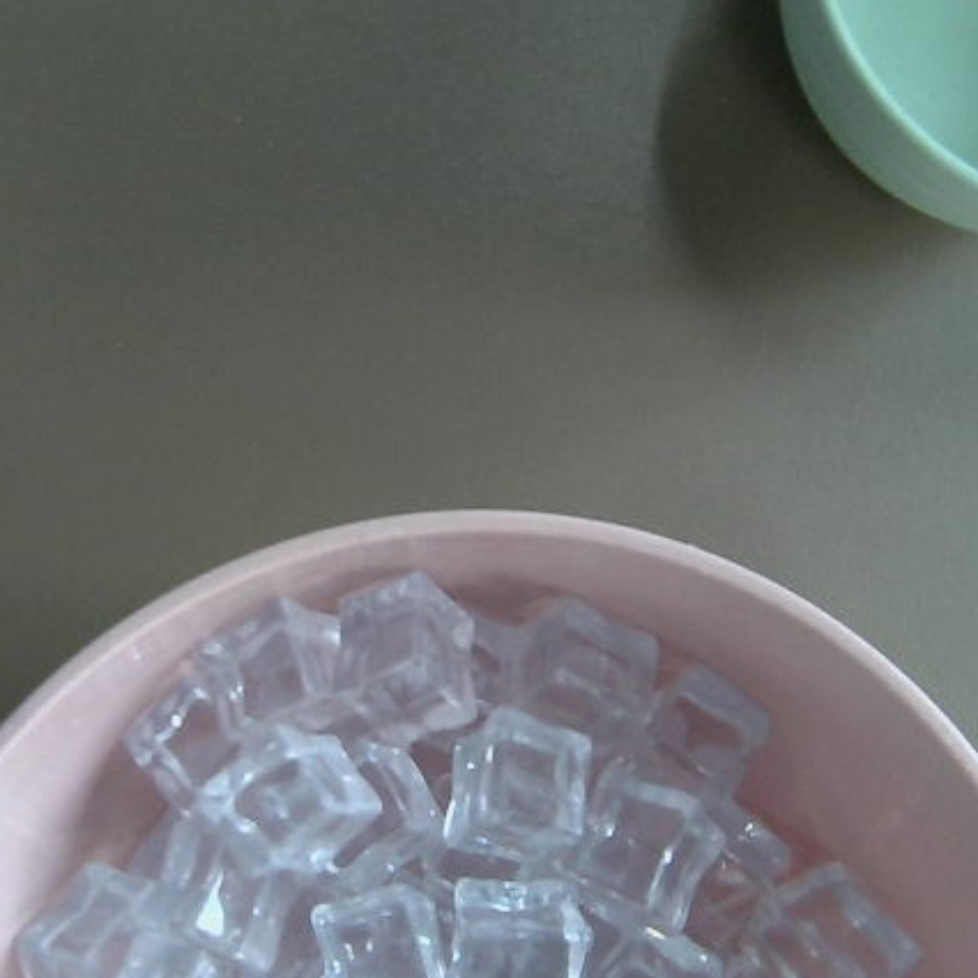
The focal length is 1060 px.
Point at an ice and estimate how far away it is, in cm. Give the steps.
Position in the image: (521, 937)
Opposite edges: (452, 951), (587, 951)
Apparent size = 587 − 452 = 135 px
True size ≈ 2.7 cm
Distance from the camera = focal length × true size ÷ apparent size = 1060 × 2.7 ÷ 135 = 21.2 cm
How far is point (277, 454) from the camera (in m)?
0.263
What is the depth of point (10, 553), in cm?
25.9
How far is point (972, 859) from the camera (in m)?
0.176
